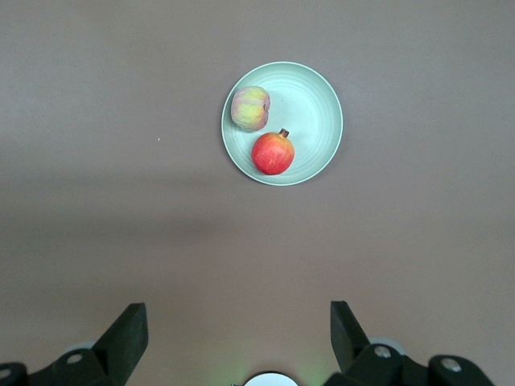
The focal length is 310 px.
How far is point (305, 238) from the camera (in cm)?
64.1
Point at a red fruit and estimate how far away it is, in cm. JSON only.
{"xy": [272, 154], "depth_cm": 53.8}
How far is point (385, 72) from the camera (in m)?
0.582
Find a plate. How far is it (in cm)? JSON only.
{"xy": [304, 104], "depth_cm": 58.9}
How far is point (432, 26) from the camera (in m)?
0.567
